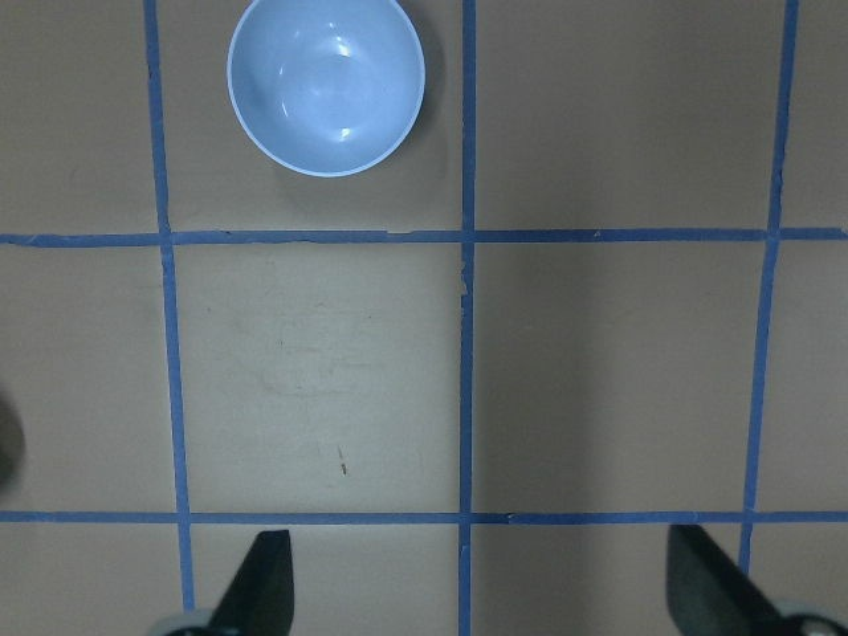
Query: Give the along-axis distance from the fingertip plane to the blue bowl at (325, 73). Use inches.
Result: Still 12.7 in.
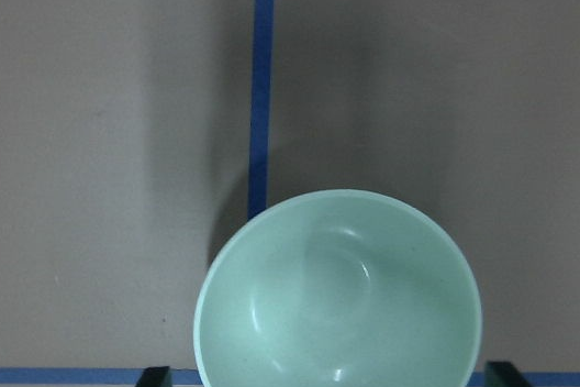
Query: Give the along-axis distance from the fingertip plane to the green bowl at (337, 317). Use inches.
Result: Still 4.9 in.
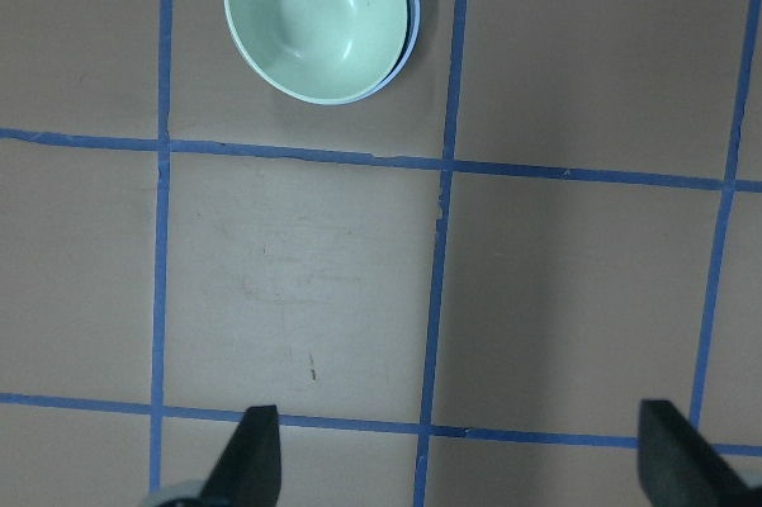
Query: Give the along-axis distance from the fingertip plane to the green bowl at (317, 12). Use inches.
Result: Still 13.2 in.
